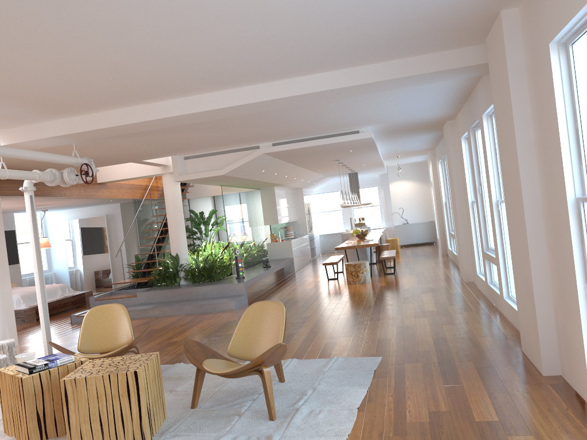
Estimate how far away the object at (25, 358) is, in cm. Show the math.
Opposite edges: (15, 358), (35, 353)
Actual span ~ 16.5 cm
Span in the image = sqrt((35 - 15)**2 + (358 - 353)**2) = 21 px
Focal length ~ 510 px
Depth = focal length * actual span / span in the image = 510 * 16.5 / 21 = 400.7 cm
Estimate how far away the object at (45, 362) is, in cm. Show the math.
Opposite edges: (17, 370), (73, 356)
Actual span ~ 44.7 cm
Span in the image = sqrt((73 - 17)**2 + (370 - 356)**2) = 58 px
Depth = focal length * actual span / span in the image = 510 * 44.7 / 58 = 393.1 cm
